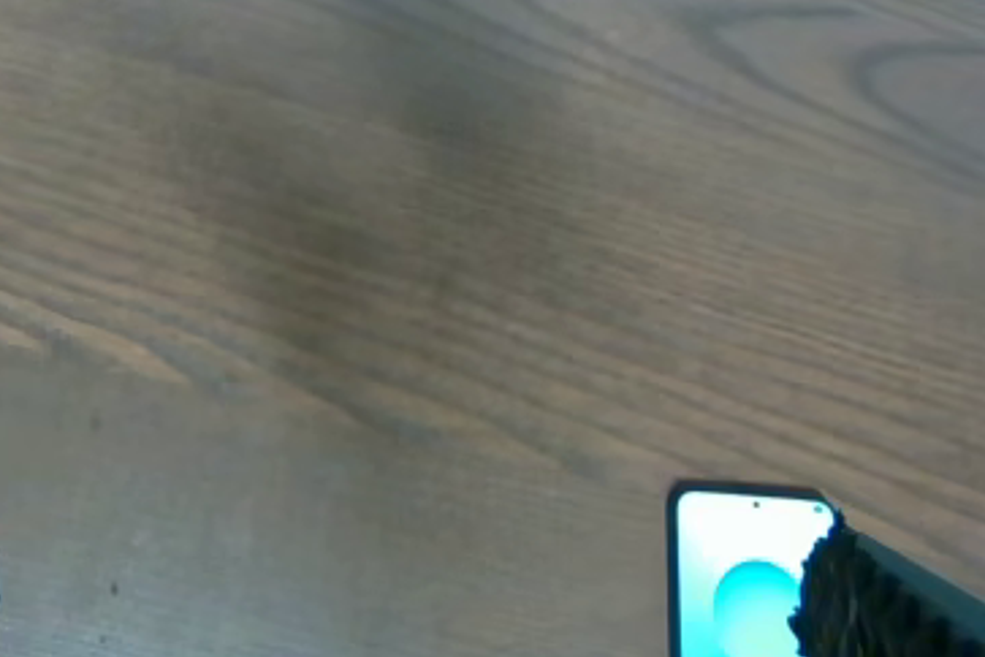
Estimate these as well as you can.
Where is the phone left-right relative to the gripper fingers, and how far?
15 centimetres right
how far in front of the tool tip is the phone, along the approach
22 centimetres
